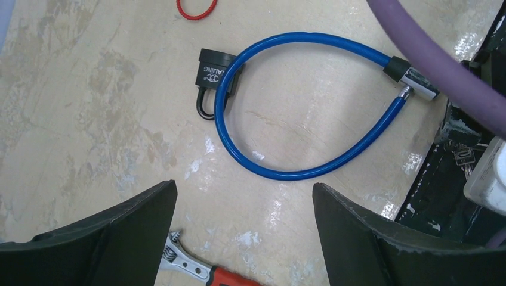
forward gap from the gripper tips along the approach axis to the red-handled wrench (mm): 42
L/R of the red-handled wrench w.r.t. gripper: left
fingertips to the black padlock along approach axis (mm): 215
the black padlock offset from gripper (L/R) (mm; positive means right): -44
